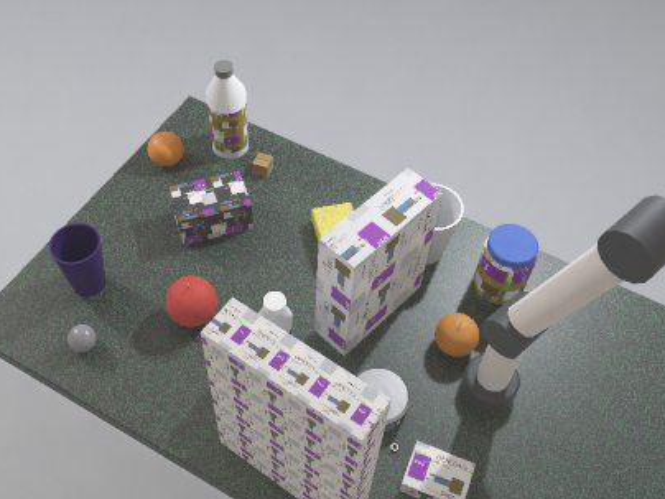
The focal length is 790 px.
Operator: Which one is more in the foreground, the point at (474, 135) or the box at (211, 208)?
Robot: the box at (211, 208)
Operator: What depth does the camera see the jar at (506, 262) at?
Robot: 1.136 m
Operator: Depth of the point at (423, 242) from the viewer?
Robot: 1.116 m
